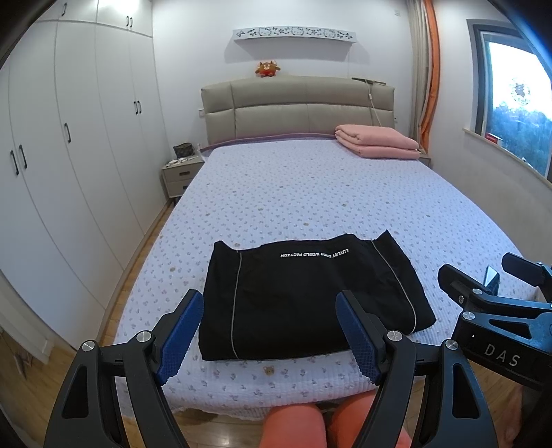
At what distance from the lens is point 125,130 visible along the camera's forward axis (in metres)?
1.277

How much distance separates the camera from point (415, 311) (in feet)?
1.454

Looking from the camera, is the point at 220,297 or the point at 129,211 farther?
the point at 129,211

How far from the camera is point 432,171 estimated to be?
1.364 m

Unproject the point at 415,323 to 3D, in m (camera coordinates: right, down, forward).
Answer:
(0.356, 0.247, 0.415)

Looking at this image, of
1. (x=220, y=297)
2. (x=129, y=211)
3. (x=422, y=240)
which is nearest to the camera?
(x=220, y=297)

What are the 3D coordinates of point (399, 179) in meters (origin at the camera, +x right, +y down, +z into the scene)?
(0.791, -0.293, 1.185)

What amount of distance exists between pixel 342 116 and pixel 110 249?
2311 millimetres

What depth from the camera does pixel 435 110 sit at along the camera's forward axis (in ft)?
5.703

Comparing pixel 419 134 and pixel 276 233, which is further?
pixel 419 134

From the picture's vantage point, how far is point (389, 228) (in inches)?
30.55

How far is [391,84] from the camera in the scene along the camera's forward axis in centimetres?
188.6

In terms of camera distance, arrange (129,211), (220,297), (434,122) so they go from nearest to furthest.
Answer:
(220,297) → (129,211) → (434,122)

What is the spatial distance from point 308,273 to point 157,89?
7.831 ft

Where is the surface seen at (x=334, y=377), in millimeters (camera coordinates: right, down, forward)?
(126, 328, 359)

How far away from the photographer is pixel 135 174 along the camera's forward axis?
1.477 metres

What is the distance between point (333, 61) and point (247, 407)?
107.67 inches

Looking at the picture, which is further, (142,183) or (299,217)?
(142,183)

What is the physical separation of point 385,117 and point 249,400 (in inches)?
101.31

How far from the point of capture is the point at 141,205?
156.9 cm

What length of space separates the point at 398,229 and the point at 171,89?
2460mm

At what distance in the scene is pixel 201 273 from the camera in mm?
622

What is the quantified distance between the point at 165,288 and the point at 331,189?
0.874 m
